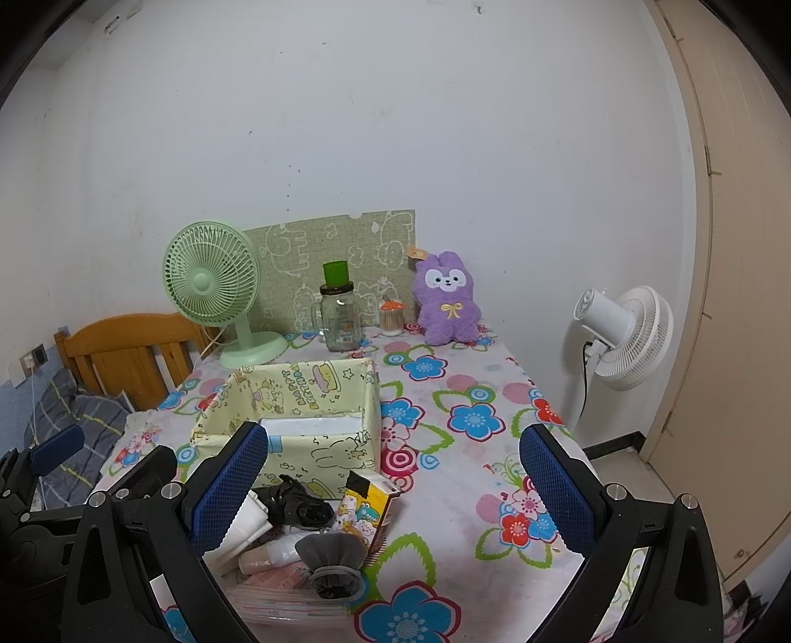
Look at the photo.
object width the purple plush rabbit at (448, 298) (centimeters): 12
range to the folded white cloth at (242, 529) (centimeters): 21
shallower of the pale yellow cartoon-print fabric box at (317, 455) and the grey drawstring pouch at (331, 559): grey drawstring pouch
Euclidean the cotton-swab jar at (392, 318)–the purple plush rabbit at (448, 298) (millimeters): 135
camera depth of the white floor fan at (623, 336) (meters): 0.60
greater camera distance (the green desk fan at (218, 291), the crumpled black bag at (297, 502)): green desk fan
